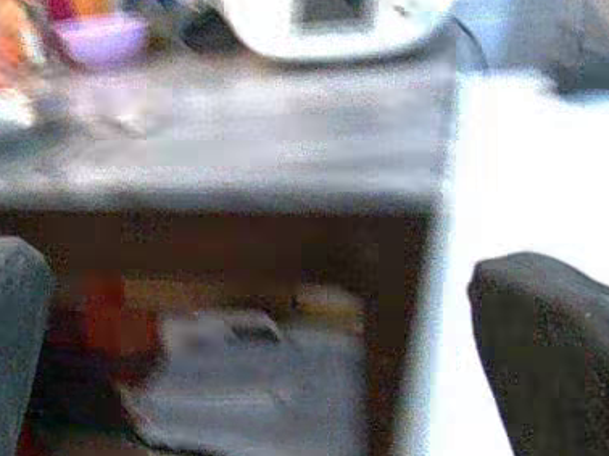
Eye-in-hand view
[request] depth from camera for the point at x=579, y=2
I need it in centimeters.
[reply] The camera is 102.4 centimeters from the point at x=579, y=2.
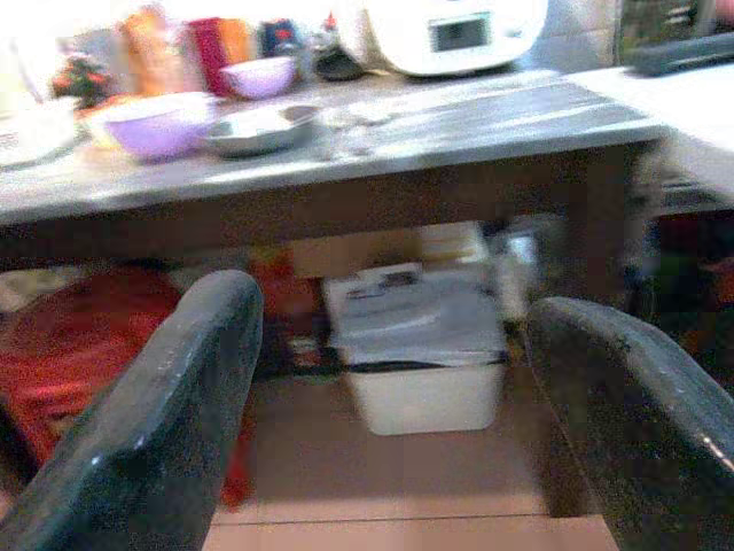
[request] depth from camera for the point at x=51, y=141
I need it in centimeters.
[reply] The camera is 75.3 centimeters from the point at x=51, y=141.
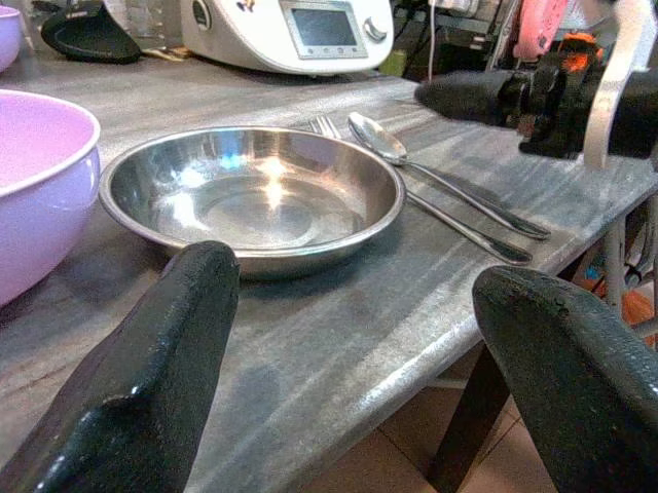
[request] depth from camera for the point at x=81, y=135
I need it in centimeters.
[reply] The camera is 19.6 centimeters from the point at x=81, y=135.
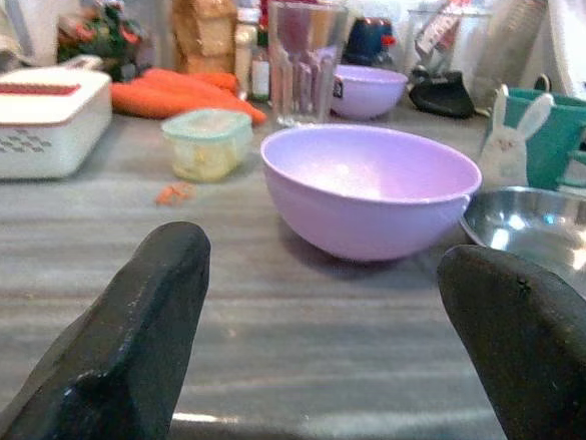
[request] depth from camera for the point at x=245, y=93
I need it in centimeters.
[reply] The camera is 66.9 centimeters from the point at x=245, y=93.
